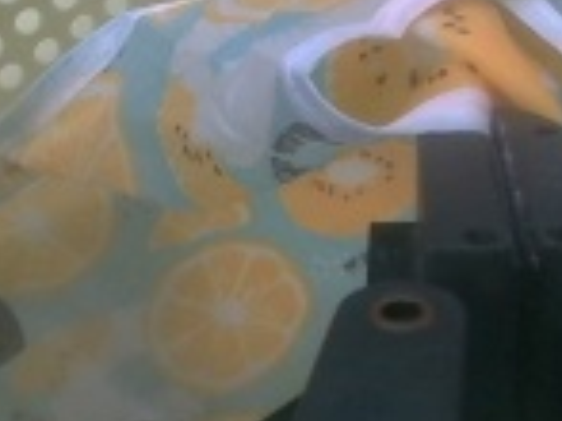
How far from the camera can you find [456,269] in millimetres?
80

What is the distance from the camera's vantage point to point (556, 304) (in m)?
0.078

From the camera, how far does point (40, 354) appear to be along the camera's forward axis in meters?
0.235

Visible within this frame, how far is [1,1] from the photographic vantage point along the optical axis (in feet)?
0.896
